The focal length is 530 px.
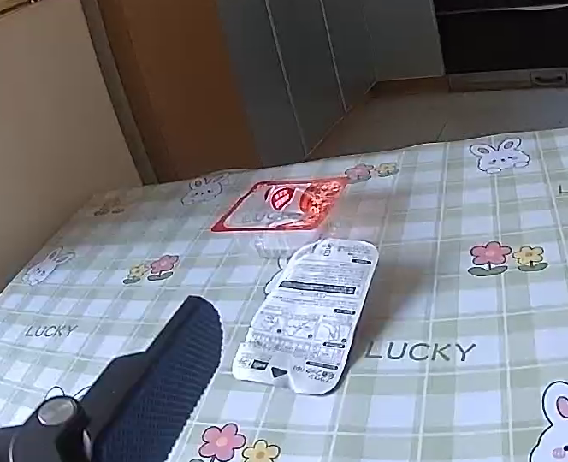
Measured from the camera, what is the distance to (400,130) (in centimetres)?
196.1

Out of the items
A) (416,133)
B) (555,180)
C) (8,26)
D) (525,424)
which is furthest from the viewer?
(416,133)

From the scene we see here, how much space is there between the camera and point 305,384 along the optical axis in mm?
435

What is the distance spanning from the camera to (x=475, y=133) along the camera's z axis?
1.785 m

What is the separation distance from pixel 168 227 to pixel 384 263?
14.13 inches

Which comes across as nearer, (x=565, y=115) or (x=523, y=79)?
(x=565, y=115)

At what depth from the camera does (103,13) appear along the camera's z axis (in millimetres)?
979

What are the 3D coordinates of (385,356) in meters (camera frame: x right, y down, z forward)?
(0.082, 0.109, 0.439)

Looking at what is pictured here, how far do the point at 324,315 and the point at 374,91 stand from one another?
6.621ft

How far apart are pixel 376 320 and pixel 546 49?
1.877m

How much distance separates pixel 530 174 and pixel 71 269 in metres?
0.662

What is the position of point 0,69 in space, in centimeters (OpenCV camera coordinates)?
(-51.7, -24.8, 80.0)

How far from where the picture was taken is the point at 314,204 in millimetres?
605

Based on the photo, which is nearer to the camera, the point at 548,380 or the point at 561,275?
the point at 548,380

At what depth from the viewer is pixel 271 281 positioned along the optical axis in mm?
583

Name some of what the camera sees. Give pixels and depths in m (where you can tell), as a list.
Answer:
- white printed film lid (310, 317)
- red-edged label (279, 201): 0.642 m

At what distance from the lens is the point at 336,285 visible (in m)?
0.494

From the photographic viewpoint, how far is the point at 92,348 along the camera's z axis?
1.887 feet
